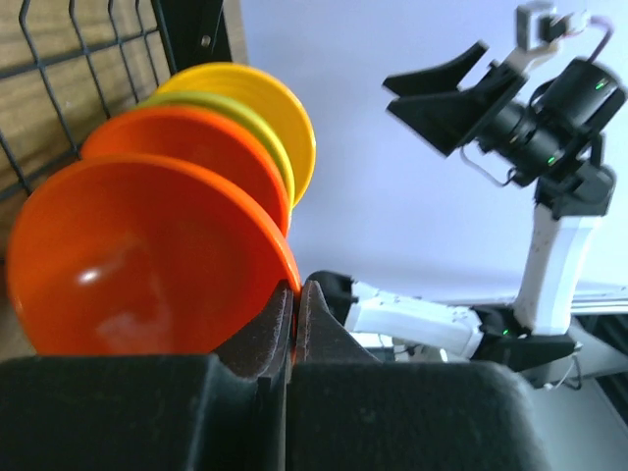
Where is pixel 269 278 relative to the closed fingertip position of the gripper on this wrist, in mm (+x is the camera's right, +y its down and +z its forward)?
(-13, -3, 8)

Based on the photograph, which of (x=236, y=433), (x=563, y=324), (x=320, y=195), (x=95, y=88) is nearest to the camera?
(x=236, y=433)

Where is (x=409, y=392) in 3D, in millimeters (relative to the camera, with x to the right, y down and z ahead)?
(8, 13, 32)

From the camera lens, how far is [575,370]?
0.62 m

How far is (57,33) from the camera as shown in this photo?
0.651 ft

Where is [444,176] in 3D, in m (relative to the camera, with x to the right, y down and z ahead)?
(0.255, -0.127, 0.761)

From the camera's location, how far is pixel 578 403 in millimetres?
2213

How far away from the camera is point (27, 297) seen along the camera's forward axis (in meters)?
0.14

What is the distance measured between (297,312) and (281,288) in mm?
14

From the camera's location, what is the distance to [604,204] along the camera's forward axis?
449 millimetres

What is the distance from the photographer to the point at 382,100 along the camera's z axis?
2.275ft

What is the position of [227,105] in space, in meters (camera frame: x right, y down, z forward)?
(-0.048, -0.073, 0.207)

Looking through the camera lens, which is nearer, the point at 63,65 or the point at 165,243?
the point at 165,243

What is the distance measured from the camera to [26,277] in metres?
0.14

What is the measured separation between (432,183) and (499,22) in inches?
11.57

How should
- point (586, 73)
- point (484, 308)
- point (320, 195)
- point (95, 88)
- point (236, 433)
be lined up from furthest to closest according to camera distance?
1. point (320, 195)
2. point (484, 308)
3. point (586, 73)
4. point (95, 88)
5. point (236, 433)

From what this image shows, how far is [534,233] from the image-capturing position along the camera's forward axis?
51.3 cm

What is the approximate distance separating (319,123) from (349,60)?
0.395ft

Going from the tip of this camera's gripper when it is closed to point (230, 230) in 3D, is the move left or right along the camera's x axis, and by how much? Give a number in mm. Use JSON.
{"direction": "left", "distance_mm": 30}

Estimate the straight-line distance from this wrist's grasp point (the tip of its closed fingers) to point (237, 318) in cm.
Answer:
4.1

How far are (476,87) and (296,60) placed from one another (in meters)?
0.38

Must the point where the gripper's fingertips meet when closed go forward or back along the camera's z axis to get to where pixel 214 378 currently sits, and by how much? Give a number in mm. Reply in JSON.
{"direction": "back", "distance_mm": 109}

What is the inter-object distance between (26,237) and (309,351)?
4.70 inches

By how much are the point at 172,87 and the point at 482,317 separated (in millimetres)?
524

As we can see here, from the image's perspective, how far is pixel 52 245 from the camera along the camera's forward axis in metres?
0.15

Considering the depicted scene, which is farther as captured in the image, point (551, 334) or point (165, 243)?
point (551, 334)
